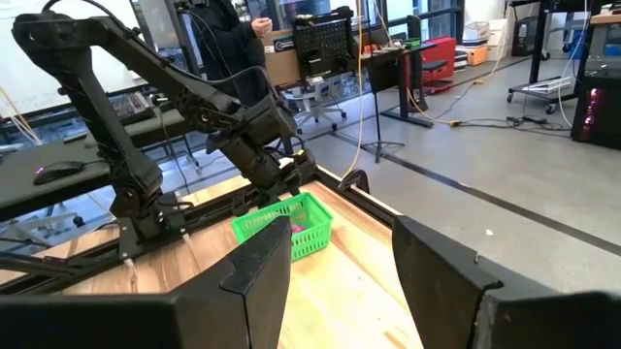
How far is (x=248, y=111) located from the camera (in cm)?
51.7

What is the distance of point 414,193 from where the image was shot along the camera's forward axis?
215.7 centimetres

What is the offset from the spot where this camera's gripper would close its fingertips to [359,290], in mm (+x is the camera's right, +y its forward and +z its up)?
(50, 330, -144)

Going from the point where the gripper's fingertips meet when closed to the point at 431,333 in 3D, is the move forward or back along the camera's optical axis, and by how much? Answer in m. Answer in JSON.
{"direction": "back", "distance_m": 0.031}

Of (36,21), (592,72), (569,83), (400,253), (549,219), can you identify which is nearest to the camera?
(400,253)

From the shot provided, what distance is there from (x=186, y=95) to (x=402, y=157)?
237.1 centimetres

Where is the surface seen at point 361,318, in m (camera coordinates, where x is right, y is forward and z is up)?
(0.057, 0.399, -0.184)

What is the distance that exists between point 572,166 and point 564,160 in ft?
0.287

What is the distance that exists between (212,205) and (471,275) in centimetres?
69.2

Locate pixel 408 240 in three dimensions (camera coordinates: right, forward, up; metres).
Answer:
(0.026, 0.090, -0.019)

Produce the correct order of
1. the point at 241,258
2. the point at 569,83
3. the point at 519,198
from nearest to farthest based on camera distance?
the point at 241,258, the point at 519,198, the point at 569,83

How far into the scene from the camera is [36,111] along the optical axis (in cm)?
244.7

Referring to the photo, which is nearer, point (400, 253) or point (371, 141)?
point (400, 253)

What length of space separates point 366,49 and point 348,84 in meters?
1.220

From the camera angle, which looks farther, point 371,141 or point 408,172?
point 371,141

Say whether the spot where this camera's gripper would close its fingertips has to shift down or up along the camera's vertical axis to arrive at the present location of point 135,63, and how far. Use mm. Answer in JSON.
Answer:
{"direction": "up", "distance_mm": 183}

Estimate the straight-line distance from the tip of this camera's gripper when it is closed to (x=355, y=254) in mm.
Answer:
414

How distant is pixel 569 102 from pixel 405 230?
3.841m

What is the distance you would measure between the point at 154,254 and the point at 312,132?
3006 mm

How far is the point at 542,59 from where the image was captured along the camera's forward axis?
3994 mm

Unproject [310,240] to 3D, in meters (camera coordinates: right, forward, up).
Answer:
(-0.011, 0.513, -0.109)

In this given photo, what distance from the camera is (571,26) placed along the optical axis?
3.657 metres

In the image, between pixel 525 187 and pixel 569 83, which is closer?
pixel 525 187

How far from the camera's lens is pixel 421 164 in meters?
2.498

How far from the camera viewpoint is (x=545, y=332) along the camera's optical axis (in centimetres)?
4.4

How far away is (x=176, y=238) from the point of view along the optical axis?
620 millimetres

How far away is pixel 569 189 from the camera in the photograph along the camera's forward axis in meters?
1.910
